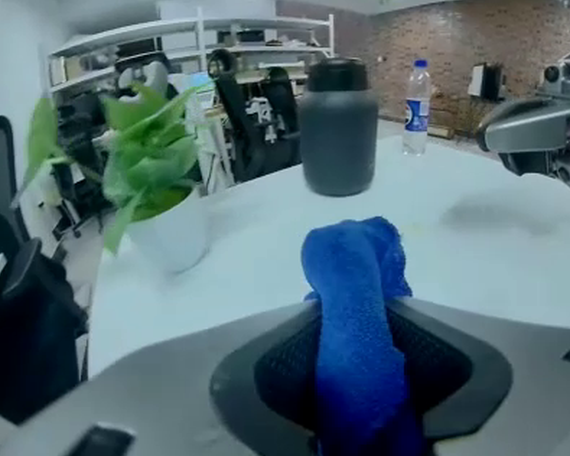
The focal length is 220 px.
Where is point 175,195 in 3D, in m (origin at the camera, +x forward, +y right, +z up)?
(0.252, -0.128, 0.034)

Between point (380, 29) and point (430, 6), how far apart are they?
112.9 centimetres

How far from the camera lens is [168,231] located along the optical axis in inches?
9.08

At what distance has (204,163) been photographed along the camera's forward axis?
131.9cm

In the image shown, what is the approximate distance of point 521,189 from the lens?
0.818 feet

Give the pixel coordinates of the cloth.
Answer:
(351,253)

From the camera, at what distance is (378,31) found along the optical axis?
2.952 m

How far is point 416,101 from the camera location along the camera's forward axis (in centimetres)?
37.7

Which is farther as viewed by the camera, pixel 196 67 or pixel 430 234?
pixel 196 67

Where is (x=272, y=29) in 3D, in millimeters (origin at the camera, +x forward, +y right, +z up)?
(2552, -398, 2936)

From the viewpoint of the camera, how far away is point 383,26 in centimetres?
284.2

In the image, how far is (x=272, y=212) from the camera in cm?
34.1

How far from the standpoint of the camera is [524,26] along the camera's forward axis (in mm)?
1005

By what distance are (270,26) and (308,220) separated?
3592mm

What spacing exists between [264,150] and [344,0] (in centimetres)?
406.9

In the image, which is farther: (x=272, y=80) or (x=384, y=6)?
(x=384, y=6)

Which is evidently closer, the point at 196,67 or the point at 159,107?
the point at 159,107

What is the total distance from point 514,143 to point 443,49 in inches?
168.93
